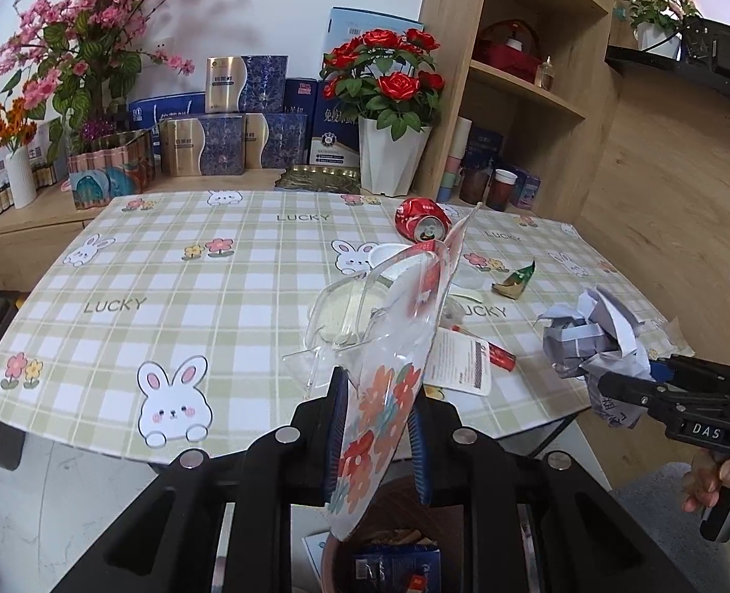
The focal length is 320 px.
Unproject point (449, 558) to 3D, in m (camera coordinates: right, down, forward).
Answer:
(0.140, 0.451, 0.396)

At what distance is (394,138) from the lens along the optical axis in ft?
1.899

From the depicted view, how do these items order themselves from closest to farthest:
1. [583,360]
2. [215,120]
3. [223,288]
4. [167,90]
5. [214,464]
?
[214,464] → [583,360] → [223,288] → [215,120] → [167,90]

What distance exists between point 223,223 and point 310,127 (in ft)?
1.610

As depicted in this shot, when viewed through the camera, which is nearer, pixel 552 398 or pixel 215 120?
pixel 552 398

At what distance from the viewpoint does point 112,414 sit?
0.202 m

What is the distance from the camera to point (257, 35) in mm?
672

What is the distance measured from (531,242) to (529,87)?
38.9cm

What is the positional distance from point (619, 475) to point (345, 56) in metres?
1.319

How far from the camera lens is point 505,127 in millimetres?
953

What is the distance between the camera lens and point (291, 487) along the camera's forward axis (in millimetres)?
65

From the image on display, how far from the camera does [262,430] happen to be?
0.233 metres

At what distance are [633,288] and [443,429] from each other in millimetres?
806

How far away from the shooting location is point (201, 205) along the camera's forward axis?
0.527 metres

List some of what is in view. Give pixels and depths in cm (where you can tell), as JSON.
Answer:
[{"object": "brown bin", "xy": [335, 565]}, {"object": "floral blister pack", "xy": [392, 363], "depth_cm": 13.2}]

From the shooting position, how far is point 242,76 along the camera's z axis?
62.3 centimetres

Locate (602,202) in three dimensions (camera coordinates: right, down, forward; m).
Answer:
(0.715, -0.282, 0.735)

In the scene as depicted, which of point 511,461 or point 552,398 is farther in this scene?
point 552,398
